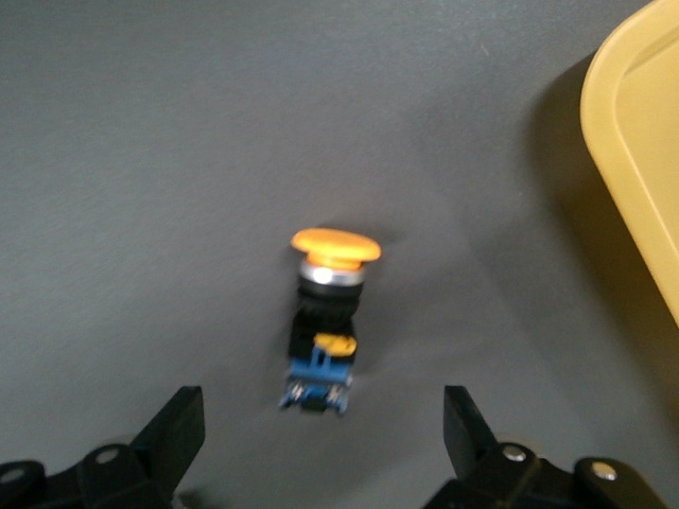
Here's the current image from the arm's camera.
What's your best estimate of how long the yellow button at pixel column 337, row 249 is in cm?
Approx. 3.8 cm
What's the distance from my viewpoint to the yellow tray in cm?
Approx. 19.2 cm
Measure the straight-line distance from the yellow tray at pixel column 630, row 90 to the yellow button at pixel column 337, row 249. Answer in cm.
Approx. 15.9 cm
